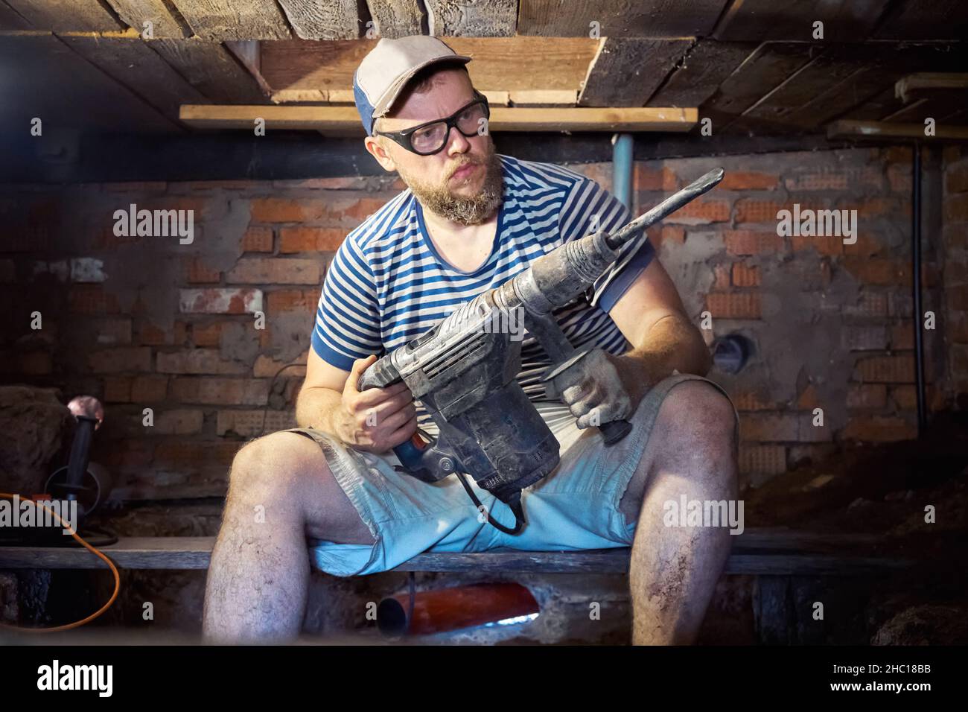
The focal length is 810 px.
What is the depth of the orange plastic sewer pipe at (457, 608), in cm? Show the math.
Endpoints: (375, 619), (536, 599)
Real span ≈ 31.9 cm
Apparent span = √((536 - 375)² + (619 - 599)²) = 162 px
Depth = focal length · real span / apparent span = 810 · 31.9 / 162 = 159.5 cm
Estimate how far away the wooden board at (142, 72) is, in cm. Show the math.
Endpoints: (62, 35), (177, 117)
Real span ≈ 32.7 cm
Apparent span = √((177 - 62)² + (117 - 35)²) = 141 px
Depth = focal length · real span / apparent span = 810 · 32.7 / 141 = 187.9 cm
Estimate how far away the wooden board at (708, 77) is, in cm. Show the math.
Endpoints: (647, 104), (756, 46)
Real span ≈ 29.2 cm
Apparent span = √((756 - 647)² + (104 - 46)²) = 123 px
Depth = focal length · real span / apparent span = 810 · 29.2 / 123 = 192.3 cm
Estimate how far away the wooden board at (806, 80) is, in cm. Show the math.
Endpoints: (722, 84), (891, 84)
Real span ≈ 41.3 cm
Apparent span = 891 - 722 = 169 px
Depth = focal length · real span / apparent span = 810 · 41.3 / 169 = 197.9 cm
